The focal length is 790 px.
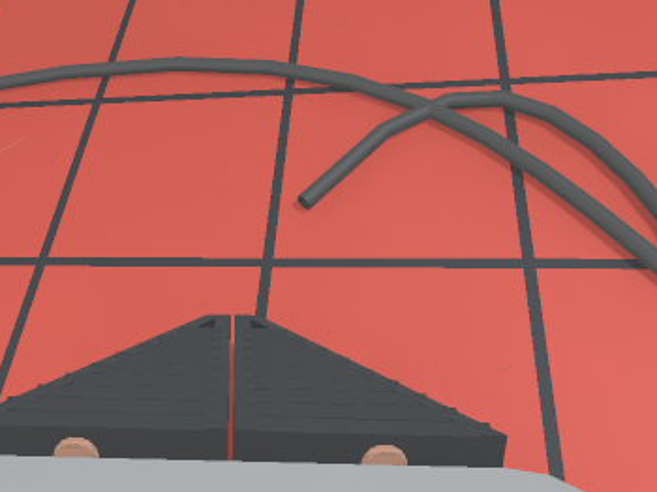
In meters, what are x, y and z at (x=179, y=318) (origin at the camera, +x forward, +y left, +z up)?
(0.152, 0.029, -0.014)

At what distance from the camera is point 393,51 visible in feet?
0.625

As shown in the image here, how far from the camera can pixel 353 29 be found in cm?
19.7

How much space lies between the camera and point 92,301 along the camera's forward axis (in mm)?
156

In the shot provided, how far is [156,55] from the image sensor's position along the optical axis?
0.200m

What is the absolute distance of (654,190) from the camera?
155mm

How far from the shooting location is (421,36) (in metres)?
0.193

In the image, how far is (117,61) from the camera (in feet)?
0.657

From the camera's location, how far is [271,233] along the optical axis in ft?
0.531

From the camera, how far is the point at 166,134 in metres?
0.182

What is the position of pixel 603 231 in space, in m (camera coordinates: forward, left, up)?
(0.155, -0.051, 0.003)
